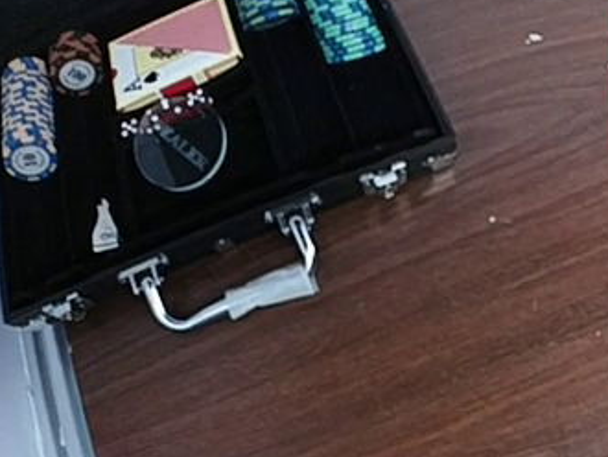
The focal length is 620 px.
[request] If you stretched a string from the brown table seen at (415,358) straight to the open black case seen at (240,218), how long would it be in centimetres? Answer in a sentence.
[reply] The 3D distance between the brown table seen at (415,358) and the open black case seen at (240,218) comes to 12.5 centimetres.
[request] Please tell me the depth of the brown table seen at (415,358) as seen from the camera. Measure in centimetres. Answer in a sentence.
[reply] The distance between the lens and the brown table seen at (415,358) is 33.2 centimetres.
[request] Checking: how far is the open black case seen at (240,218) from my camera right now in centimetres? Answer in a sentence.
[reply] The camera sees the open black case seen at (240,218) at a depth of 35.0 centimetres.
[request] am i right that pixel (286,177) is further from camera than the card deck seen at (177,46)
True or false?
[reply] false
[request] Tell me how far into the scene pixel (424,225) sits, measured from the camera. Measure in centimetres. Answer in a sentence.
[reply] Relative to the camera, pixel (424,225) sits at a depth of 35.9 centimetres.
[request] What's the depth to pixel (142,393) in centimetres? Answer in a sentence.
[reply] Seen from the camera, pixel (142,393) lies at a depth of 35.9 centimetres.
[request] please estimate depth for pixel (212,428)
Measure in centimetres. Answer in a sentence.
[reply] The depth of pixel (212,428) is 34.2 centimetres.
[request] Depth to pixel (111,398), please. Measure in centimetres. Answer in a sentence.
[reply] Seen from the camera, pixel (111,398) lies at a depth of 36.2 centimetres.
